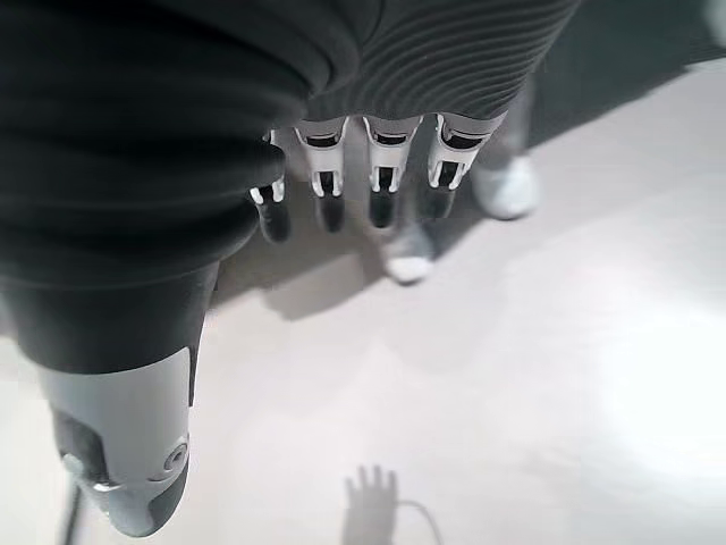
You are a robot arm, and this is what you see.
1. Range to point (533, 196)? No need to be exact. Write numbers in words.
sixty-five centimetres
